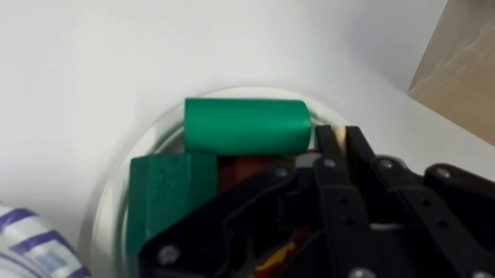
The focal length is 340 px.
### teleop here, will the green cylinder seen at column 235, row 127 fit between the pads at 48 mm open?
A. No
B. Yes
B.

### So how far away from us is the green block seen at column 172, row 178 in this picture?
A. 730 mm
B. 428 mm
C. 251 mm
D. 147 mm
D.

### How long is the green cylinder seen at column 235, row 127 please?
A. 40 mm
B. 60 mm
B.

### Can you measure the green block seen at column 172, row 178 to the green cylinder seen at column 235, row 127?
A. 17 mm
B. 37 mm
B.

